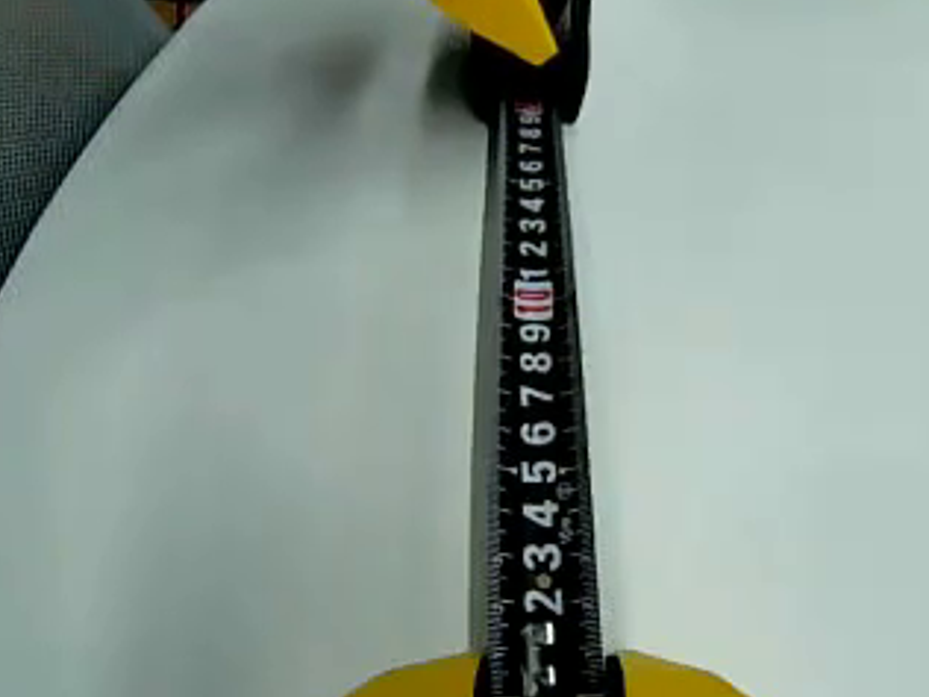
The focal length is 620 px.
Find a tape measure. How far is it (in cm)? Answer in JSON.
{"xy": [539, 524], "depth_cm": 12.7}
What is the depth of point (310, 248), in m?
0.20
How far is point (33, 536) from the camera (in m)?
0.13
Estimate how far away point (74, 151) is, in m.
0.26
